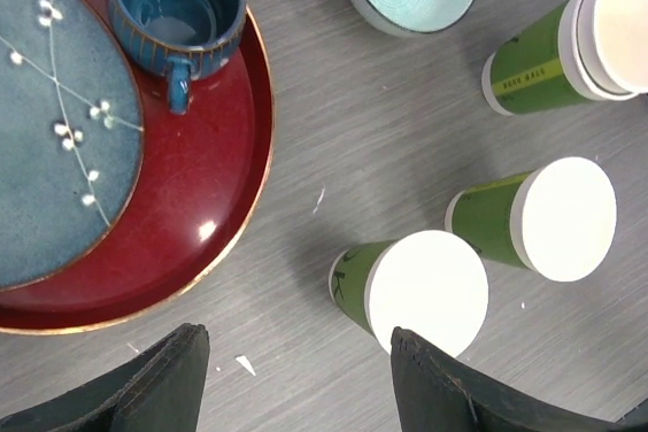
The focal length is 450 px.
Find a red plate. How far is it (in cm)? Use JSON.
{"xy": [206, 167], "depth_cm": 33.9}
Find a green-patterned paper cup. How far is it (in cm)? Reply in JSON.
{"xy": [534, 74], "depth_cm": 34.7}
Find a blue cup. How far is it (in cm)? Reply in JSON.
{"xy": [175, 46], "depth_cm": 26.6}
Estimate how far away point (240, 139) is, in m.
0.344
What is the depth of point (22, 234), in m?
0.291
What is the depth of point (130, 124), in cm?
29.7
